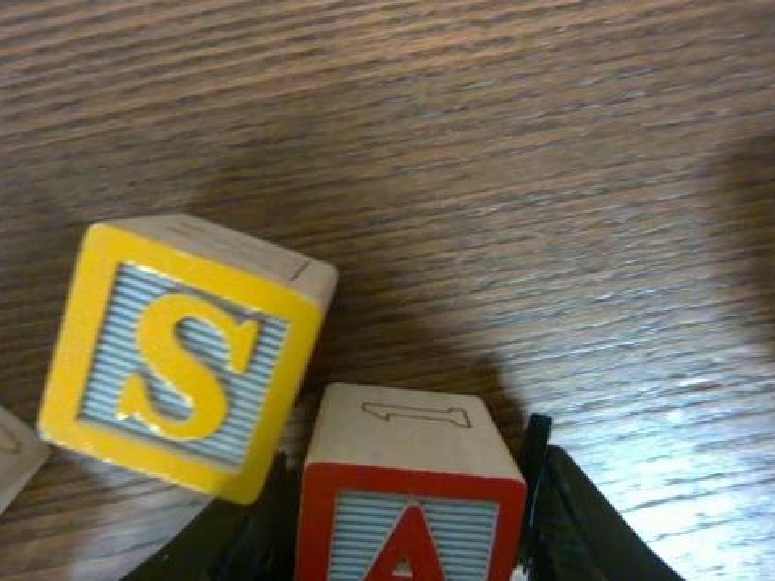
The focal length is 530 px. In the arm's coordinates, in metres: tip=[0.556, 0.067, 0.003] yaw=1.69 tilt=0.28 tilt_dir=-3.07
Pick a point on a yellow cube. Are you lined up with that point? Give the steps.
Yellow cube: at (197, 304)
Spot straight below the gripper: (376, 481)
Error right in the picture ≈ -0.023 m
Error up in the picture ≈ 0.037 m
Picture right, in the arm's axes = (cos(yaw), sin(yaw)) = (cos(1.69), sin(1.69)) = (-0.119, 0.993)
Picture up, in the arm's axes = (-sin(yaw), cos(yaw)) = (-0.993, -0.119)
Move = error right × picture right + error up × picture up = -0.023 × (-0.119, 0.993) + 0.037 × (-0.993, -0.119) = (-0.034, -0.027) m
Goal = tip + move = (0.556, 0.067) + (-0.034, -0.027) = (0.522, 0.040) m
Length of the move = √((-0.034)² + (-0.027)²) = 0.043 m
Lined up (within 0.02 m)? 0.043 ≥ 0.02, so no
